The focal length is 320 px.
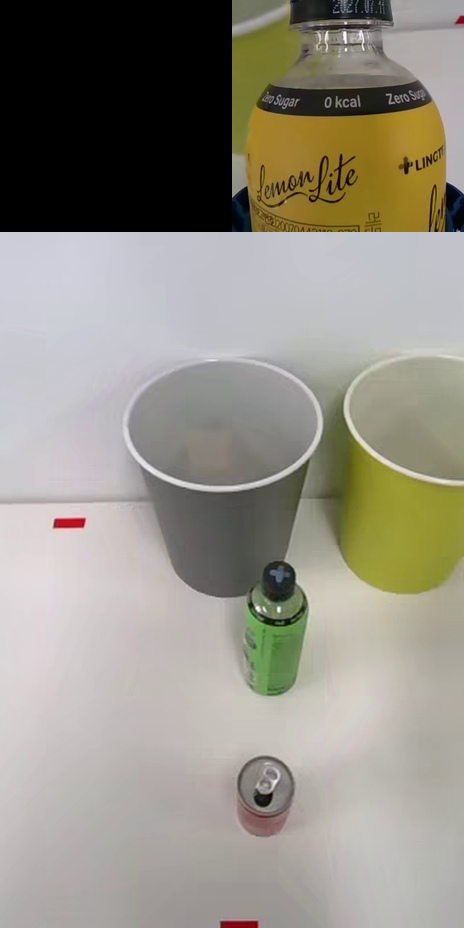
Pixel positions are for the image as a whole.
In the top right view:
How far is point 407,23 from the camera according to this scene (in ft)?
1.545

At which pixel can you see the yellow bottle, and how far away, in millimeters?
(346, 205), 116 millimeters

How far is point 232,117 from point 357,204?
0.604 feet

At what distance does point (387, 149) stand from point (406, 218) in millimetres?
28

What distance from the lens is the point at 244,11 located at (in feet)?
1.233

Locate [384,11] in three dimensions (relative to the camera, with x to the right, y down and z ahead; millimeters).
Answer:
(16, -46, 133)

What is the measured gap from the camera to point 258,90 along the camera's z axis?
0.779ft

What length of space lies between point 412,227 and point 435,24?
421 millimetres

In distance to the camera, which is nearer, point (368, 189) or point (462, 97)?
point (368, 189)

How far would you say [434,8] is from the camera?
1.471 ft

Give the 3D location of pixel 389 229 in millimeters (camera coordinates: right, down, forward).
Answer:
(15, 41, 120)

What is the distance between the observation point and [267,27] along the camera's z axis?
0.551ft

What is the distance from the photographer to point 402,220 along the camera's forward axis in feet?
0.398

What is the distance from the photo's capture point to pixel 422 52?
1.516ft

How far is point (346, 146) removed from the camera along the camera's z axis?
0.371ft

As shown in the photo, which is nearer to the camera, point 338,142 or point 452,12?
point 338,142

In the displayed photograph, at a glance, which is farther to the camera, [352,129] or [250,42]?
[250,42]
